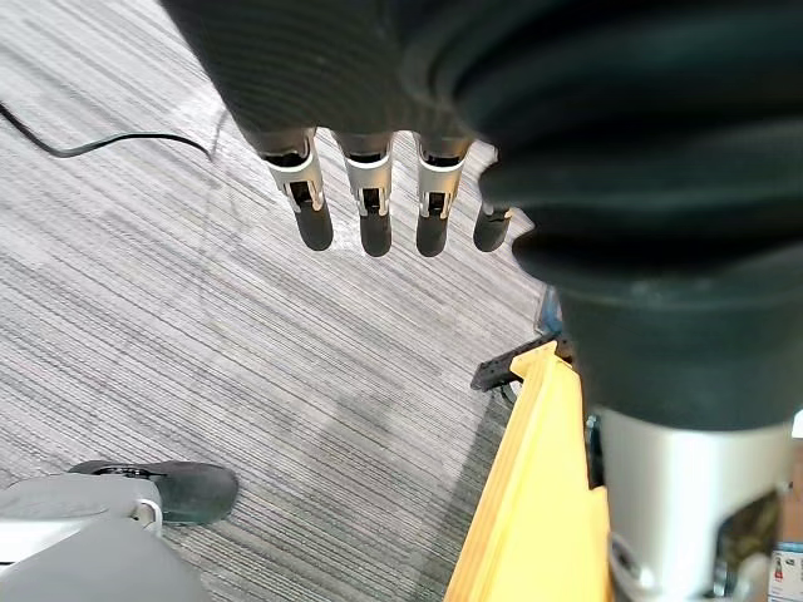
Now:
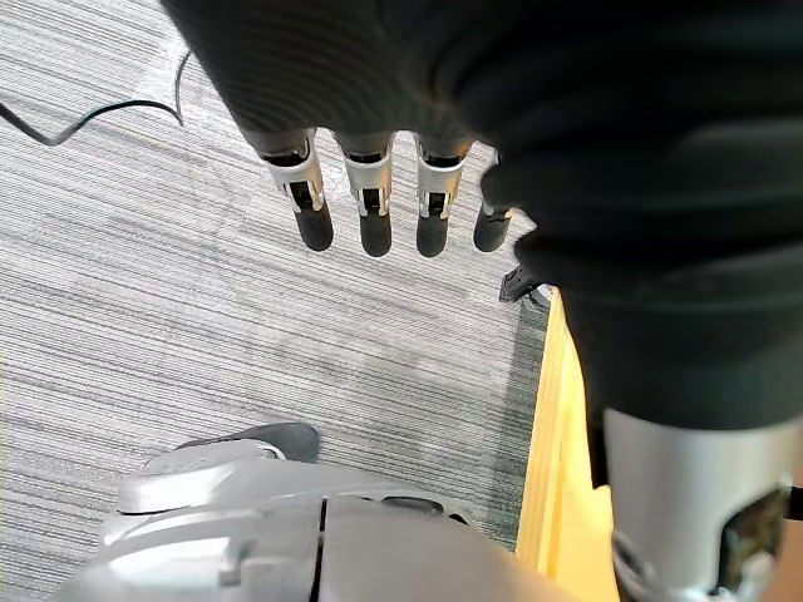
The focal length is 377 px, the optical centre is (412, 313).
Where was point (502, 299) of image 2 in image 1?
[473, 386]
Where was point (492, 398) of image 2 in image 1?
[438, 489]
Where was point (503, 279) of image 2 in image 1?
[478, 366]
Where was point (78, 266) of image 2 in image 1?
[54, 249]
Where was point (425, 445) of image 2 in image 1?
[353, 527]
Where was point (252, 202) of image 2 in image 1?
[252, 232]
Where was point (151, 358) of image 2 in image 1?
[91, 359]
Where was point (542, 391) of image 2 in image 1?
[487, 497]
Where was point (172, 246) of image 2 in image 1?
[156, 253]
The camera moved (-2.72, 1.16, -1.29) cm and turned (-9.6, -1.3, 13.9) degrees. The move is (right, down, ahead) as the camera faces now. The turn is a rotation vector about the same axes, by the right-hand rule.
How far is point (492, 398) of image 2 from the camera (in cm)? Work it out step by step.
Match in image 1: (438, 489)
Lens distortion: small
Corrected for the turn = (438, 489) rotated by (9.6, 1.3, -13.9) degrees = (477, 406)
Shift in x = 477 − 492 = -15 px
Pixels from centre = 477 − 412 = 65 px
Depth = (focal length × move right − pixels from centre × move ahead) ÷ shift = (377 × (-2.72) − 65 × (-1.29)) ÷ (-15) = (-1025.44 − (-83.85)) ÷ (-15) = -941.59 ÷ (-15) = 62.8 cm
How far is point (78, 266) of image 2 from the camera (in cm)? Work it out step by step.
Match in image 1: (54, 249)
Lens distortion: small
Corrected for the turn = (54, 249) rotated by (9.6, 1.3, -13.9) degrees = (49, 273)
Shift in x = 49 − 78 = -29 px
Pixels from centre = 49 − 412 = -363 px
Depth = (focal length × move right − pixels from centre × move ahead) ÷ shift = (377 × (-2.72) − (-363) × (-1.29)) ÷ (-29) = (-1025.44 − 468.27) ÷ (-29) = -1493.71 ÷ (-29) = 51.5 cm
